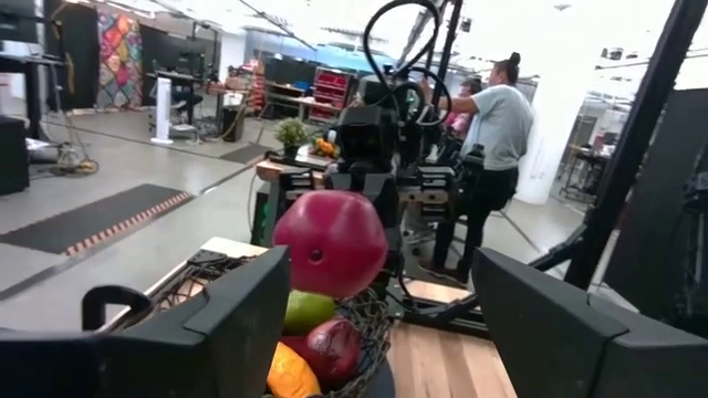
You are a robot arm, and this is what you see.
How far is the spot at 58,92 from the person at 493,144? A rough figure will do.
I'd say 4.2 m.
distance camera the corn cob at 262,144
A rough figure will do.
This image doesn't seem to have a corn cob in it.
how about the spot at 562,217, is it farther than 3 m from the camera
yes
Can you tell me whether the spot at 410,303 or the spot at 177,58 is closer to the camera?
The spot at 410,303 is nearer.
